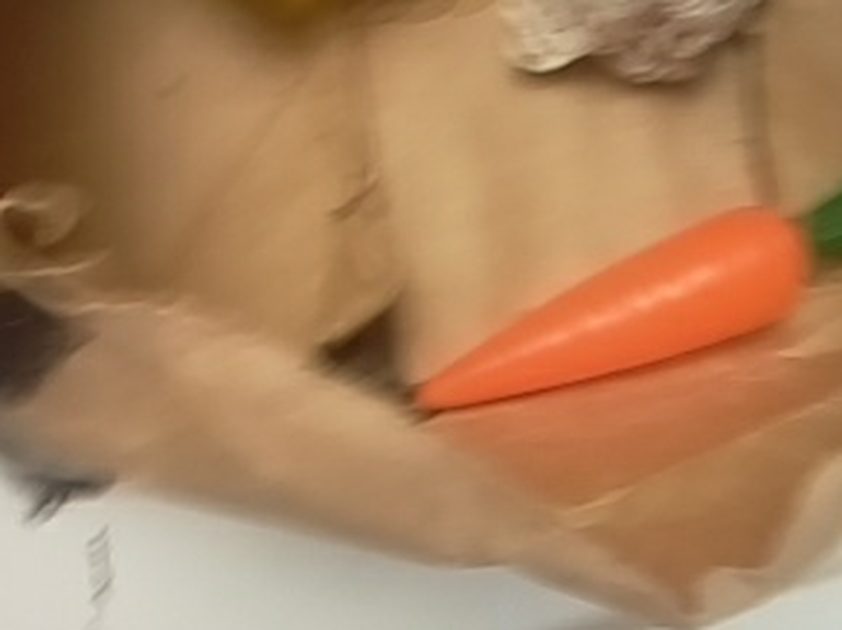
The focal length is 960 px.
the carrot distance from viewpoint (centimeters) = 23
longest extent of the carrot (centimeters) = 10
